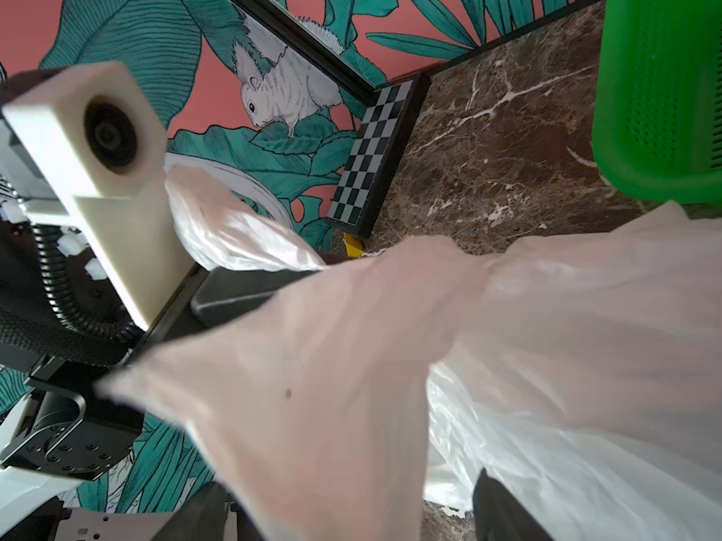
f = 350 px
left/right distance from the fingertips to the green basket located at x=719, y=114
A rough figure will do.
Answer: 31 cm to the right.
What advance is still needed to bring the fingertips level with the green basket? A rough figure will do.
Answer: 26 cm.
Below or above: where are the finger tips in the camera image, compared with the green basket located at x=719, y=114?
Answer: Below.
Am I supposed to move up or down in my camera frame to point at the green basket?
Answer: Up.
